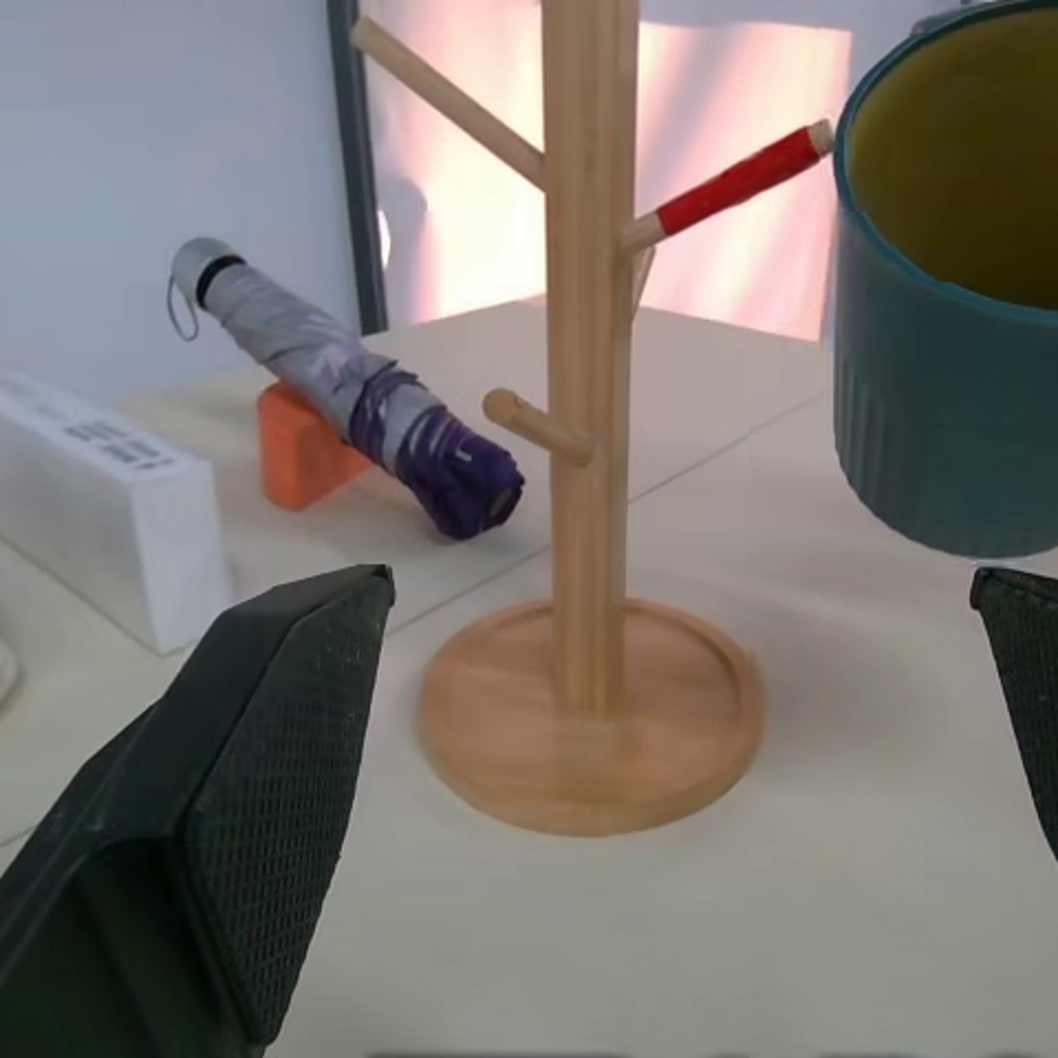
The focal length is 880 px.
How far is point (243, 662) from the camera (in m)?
0.070
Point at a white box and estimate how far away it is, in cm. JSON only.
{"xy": [82, 490], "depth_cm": 36.8}
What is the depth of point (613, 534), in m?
0.284
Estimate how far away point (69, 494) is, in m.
0.380
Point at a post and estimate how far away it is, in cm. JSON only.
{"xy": [591, 38], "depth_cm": 21.3}
